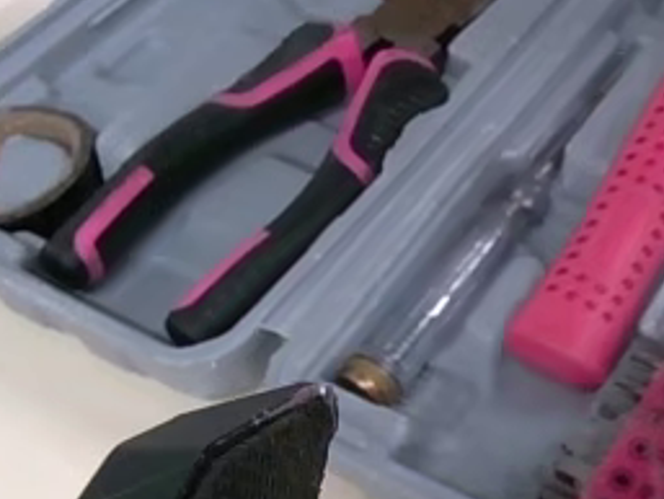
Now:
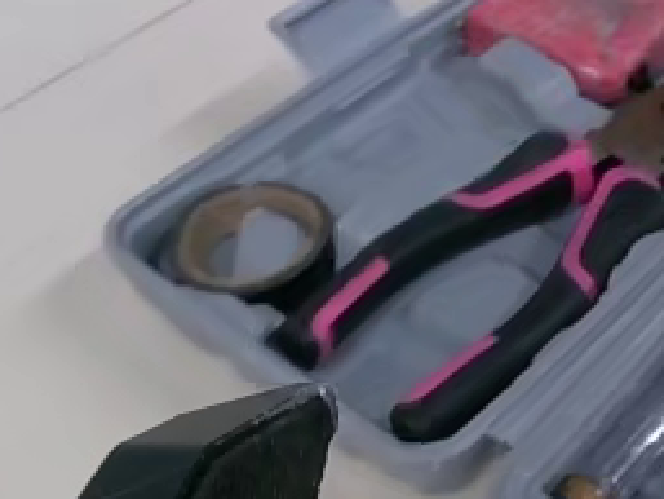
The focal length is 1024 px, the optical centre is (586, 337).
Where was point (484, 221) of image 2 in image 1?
[254, 120]
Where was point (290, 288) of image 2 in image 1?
[52, 211]
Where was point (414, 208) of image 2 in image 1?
[178, 114]
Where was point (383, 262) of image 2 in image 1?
[147, 172]
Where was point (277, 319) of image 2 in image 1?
[38, 243]
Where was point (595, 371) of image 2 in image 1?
[371, 253]
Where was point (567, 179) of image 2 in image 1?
[336, 68]
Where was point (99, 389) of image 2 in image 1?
out of view
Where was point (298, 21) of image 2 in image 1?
out of view
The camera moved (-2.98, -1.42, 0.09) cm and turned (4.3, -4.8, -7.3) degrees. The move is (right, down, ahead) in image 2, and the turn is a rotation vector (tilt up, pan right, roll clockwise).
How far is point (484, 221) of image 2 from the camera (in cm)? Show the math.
Match in image 1: (254, 120)
Lens distortion: small
Corrected for the turn = (254, 120) rotated by (-4.3, 4.8, 7.3) degrees = (374, 169)
Disparity in x = 374 - 484 = -110 px
Pixels from centre = 374 - 586 = -212 px
Depth = (focal length * move right - pixels from centre * move ahead) / disparity = (1024 * (-2.98) - (-212) * 0.09) / (-110) = (-3051.52 - (-19.08)) / (-110) = -3032.44 / (-110) = 27.6 cm
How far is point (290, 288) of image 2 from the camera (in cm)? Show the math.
Match in image 1: (52, 211)
Lens distortion: small
Corrected for the turn = (52, 211) rotated by (-4.3, 4.8, 7.3) degrees = (175, 233)
Disparity in x = 175 - 290 = -115 px
Pixels from centre = 175 - 586 = -411 px
Depth = (focal length * move right - pixels from centre * move ahead) / disparity = (1024 * (-2.98) - (-411) * 0.09) / (-115) = (-3051.52 - (-36.99)) / (-115) = -3014.53 / (-115) = 26.2 cm
